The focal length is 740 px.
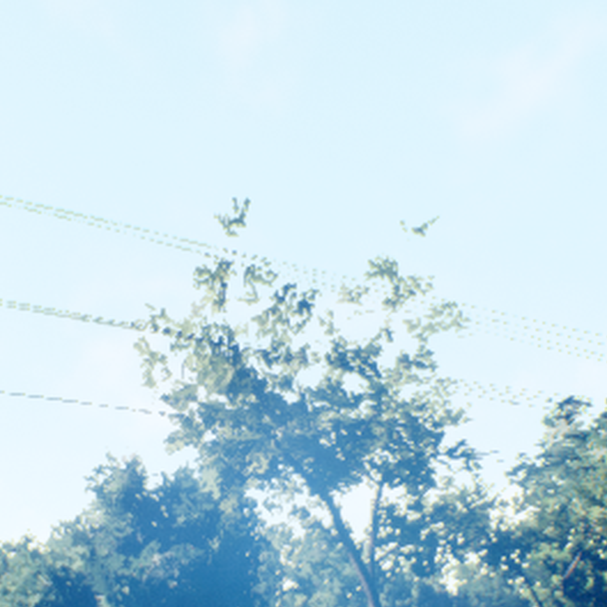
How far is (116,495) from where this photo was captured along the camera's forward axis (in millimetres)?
51896

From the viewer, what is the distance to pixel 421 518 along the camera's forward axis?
33.3 metres

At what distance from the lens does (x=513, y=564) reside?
50855mm

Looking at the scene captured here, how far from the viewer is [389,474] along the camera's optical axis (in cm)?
3590

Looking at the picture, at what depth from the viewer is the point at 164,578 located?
149 ft

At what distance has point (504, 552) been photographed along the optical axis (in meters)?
55.5

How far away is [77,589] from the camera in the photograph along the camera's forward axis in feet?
160

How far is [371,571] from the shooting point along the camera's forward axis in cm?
3153

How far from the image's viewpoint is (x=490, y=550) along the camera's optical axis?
53768 mm

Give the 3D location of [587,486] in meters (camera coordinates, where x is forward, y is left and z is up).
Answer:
(55.94, -20.95, -14.17)
